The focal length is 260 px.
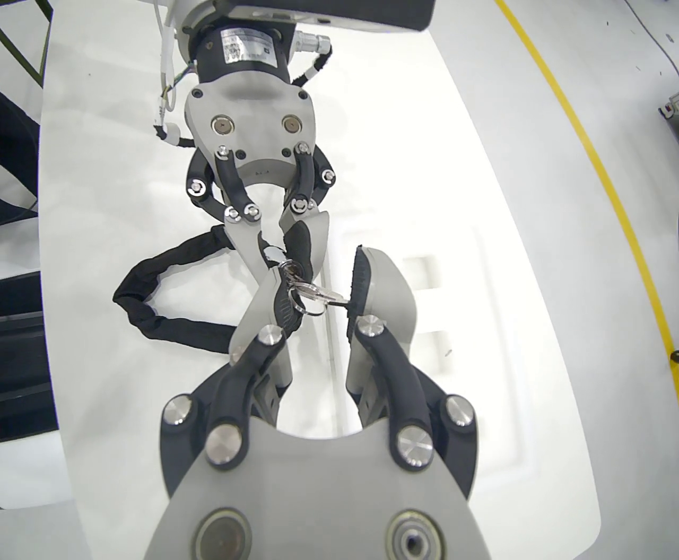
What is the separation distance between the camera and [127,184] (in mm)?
296

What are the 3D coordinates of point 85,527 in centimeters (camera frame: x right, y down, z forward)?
(-24.8, 25.9, 22.5)

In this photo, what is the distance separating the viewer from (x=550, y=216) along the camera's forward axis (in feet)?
3.72

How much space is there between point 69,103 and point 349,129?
0.38 meters

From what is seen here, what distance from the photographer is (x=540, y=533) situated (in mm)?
276

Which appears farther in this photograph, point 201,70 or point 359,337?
point 201,70

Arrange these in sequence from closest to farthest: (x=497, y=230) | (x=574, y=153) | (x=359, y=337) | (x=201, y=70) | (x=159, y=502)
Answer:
(x=359, y=337) → (x=201, y=70) → (x=159, y=502) → (x=497, y=230) → (x=574, y=153)

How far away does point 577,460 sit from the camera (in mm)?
303

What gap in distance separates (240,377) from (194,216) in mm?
282

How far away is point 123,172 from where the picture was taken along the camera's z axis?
29.8cm

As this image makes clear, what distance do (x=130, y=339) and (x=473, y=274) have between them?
1.306ft

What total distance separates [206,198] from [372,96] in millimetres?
334

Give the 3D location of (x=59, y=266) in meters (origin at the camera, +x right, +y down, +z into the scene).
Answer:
(-0.302, -0.009, 0.269)

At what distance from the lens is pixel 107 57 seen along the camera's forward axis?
325mm

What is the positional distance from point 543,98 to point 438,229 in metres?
1.75

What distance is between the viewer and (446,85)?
398 millimetres

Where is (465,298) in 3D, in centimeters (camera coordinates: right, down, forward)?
(16.1, 2.9, 29.7)

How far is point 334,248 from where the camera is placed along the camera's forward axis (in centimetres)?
27.7

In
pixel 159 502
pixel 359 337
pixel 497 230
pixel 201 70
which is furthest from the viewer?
pixel 497 230

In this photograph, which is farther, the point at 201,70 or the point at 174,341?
the point at 174,341

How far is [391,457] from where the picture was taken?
5.7 cm

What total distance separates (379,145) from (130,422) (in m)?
0.45

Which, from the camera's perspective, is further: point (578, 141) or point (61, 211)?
point (578, 141)
